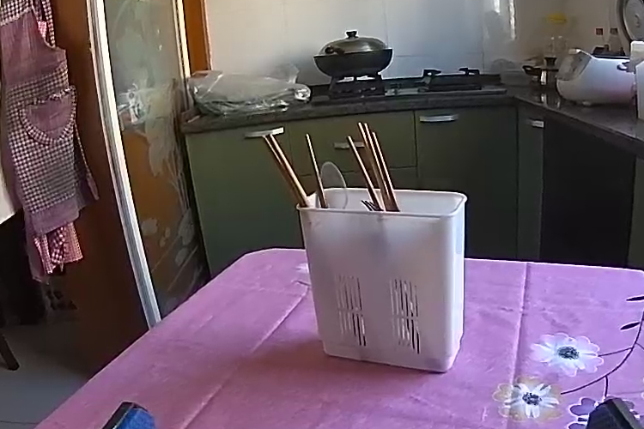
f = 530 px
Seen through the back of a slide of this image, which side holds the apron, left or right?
right

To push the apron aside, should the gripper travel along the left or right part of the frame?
left

